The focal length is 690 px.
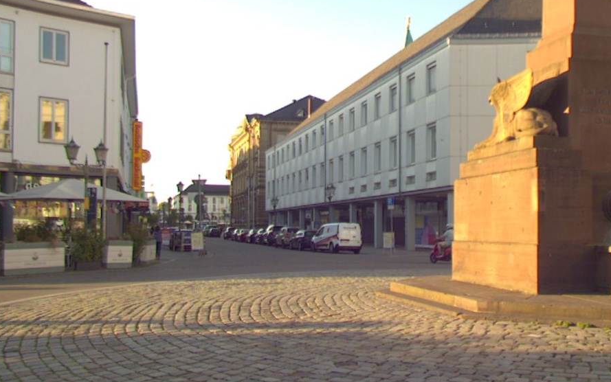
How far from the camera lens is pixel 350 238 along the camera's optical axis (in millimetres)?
40259

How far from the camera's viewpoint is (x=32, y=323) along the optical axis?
35.0ft

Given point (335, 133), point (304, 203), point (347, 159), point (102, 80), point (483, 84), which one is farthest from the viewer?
point (304, 203)

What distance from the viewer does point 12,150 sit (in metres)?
30.4

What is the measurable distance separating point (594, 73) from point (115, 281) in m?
14.4

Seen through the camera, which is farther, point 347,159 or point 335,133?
point 335,133

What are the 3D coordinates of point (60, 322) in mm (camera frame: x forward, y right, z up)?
(10788, -3789, -1984)

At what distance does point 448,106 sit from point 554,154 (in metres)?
27.6

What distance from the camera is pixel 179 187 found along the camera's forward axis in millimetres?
44198

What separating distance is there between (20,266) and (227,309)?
12.8m

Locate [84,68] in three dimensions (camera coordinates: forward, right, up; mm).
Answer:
(32553, -10205, 5538)

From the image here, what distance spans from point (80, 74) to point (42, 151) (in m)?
3.95

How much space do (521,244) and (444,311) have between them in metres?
1.77

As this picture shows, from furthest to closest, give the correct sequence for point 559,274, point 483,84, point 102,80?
1. point 483,84
2. point 102,80
3. point 559,274

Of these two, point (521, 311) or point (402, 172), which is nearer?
point (521, 311)

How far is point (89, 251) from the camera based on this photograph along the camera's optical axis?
930 inches

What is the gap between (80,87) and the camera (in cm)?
3238

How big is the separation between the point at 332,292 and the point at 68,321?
5255 millimetres

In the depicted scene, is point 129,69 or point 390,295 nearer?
point 390,295

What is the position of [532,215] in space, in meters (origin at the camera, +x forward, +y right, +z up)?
(10.04, 3.38, -0.35)

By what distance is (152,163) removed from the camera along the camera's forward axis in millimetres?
59104

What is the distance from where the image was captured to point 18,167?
1203 inches

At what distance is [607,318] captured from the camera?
8278mm
